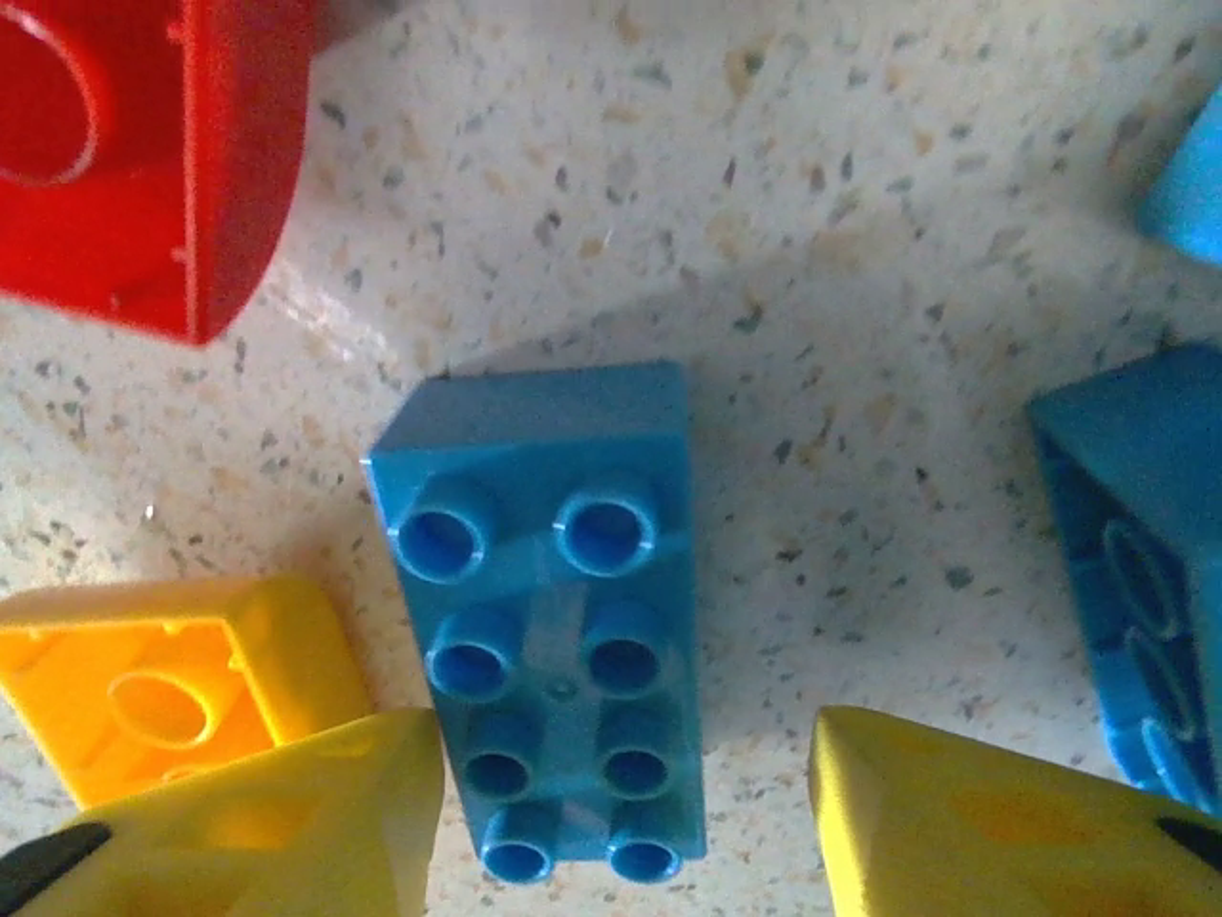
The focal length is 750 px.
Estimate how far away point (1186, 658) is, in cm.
7.4
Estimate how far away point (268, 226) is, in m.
0.068
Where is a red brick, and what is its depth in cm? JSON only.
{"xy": [134, 153], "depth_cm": 5.8}
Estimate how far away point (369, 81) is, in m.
0.074
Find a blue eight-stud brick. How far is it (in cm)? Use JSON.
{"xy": [545, 621], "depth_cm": 8.0}
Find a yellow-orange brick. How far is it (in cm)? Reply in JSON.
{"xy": [172, 698], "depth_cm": 9.0}
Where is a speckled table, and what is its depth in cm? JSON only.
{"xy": [860, 383], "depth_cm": 8.6}
